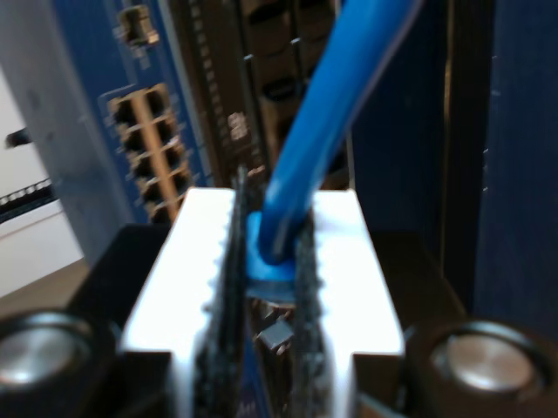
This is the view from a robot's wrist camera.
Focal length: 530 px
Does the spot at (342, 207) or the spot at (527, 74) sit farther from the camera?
spot at (527, 74)

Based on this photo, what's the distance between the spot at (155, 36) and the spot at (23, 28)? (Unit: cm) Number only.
8.0

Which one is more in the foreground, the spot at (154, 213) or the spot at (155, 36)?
spot at (155, 36)

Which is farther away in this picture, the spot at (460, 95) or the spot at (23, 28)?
spot at (460, 95)

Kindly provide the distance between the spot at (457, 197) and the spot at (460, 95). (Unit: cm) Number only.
8.3

